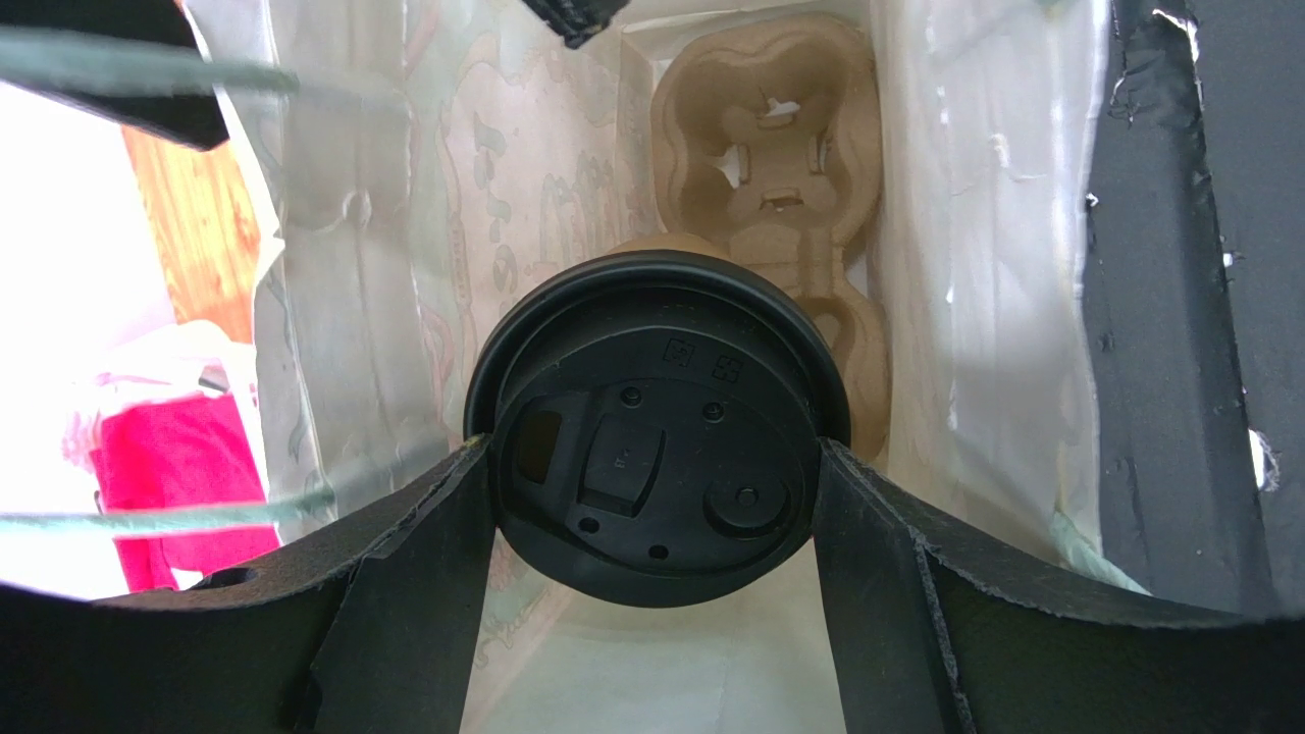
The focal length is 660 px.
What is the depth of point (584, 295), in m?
0.139
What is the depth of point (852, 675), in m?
0.117
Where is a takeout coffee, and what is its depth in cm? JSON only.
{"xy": [660, 367], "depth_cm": 13.2}
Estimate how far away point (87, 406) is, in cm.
52.7
